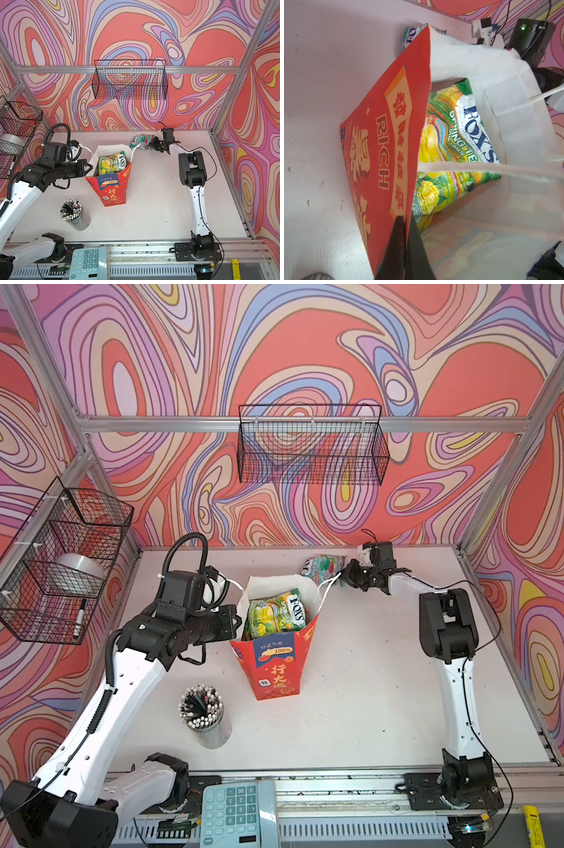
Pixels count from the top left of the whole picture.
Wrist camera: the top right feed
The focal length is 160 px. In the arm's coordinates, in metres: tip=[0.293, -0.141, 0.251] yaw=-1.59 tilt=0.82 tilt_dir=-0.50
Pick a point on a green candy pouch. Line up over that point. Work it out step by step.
Green candy pouch: at (449, 145)
Where the gripper would land: (385, 219)
Error right in the picture ≈ 0.080 m
Error up in the picture ≈ 0.061 m
Picture right, in the arm's axes = (cos(yaw), sin(yaw)) = (cos(-1.59), sin(-1.59)) = (-0.019, -1.000)
Picture up, in the arm's axes = (-sin(yaw), cos(yaw)) = (1.000, -0.019)
Move = error right × picture right + error up × picture up = 0.080 × (-0.019, -1.000) + 0.061 × (1.000, -0.019) = (0.059, -0.081) m
Target = tip + move = (0.293, -0.141) + (0.059, -0.081) = (0.352, -0.222) m
Length of the move = √(0.059² + (-0.081)²) = 0.100 m
Lined up before the move (within 0.02 m)? 0.100 ≥ 0.02, so no
